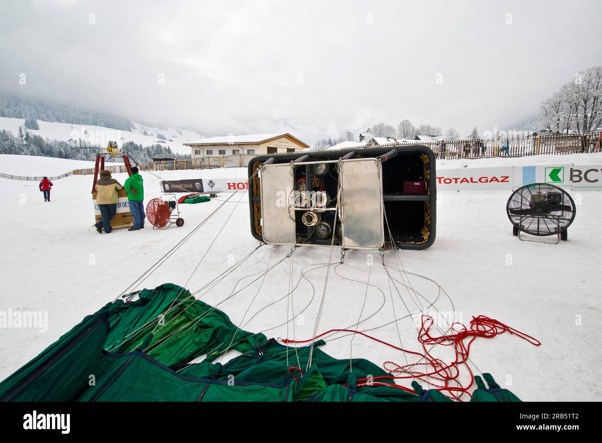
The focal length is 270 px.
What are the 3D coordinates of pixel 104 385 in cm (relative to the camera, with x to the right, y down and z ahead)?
(-158, 132, 216)

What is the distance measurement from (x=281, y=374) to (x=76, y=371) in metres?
1.60

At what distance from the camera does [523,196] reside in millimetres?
5883

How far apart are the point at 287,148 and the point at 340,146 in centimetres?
1352

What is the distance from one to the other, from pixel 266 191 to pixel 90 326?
3539 millimetres

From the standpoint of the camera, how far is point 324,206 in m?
4.95

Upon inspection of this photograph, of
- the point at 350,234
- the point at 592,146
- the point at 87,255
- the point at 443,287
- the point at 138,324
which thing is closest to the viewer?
the point at 138,324

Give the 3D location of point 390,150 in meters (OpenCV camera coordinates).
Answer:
(1.64, -1.30, 4.94)

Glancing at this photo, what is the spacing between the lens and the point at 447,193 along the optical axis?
13.4 m

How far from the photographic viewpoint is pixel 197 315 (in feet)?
11.2

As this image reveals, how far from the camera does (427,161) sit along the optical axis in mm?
5344

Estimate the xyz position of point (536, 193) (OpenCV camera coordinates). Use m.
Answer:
(5.00, -0.58, 5.71)

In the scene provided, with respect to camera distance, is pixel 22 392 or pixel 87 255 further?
pixel 87 255

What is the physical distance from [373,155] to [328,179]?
1514 mm

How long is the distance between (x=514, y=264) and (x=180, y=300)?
540 cm

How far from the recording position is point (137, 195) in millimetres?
8477

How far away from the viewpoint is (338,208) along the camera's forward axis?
4777mm

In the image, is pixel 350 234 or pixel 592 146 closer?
pixel 350 234

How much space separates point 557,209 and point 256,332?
6449mm

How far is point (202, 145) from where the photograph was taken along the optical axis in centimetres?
3884

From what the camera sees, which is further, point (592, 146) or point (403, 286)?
point (592, 146)

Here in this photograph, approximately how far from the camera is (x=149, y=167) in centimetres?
3675

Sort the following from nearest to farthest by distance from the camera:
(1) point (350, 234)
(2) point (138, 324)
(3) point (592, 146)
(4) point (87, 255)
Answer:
(2) point (138, 324) < (1) point (350, 234) < (4) point (87, 255) < (3) point (592, 146)
